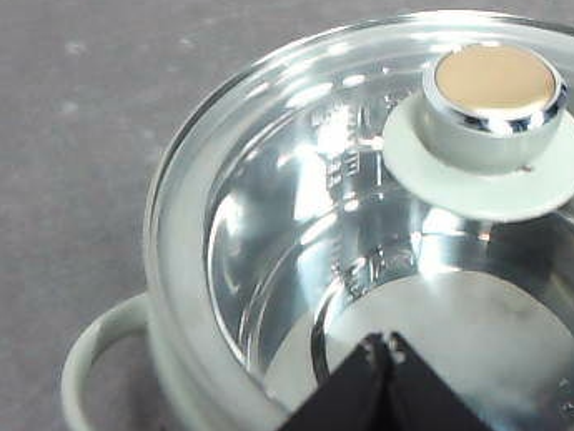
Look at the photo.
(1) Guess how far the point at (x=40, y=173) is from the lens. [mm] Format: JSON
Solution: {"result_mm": 505}
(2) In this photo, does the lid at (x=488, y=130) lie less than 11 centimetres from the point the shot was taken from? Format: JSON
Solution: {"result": false}
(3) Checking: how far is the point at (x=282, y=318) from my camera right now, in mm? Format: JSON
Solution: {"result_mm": 341}
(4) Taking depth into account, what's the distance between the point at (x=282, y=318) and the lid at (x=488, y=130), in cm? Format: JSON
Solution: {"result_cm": 15.3}
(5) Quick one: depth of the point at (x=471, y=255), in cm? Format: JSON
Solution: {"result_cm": 39.1}
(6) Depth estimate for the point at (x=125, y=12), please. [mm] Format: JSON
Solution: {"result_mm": 629}
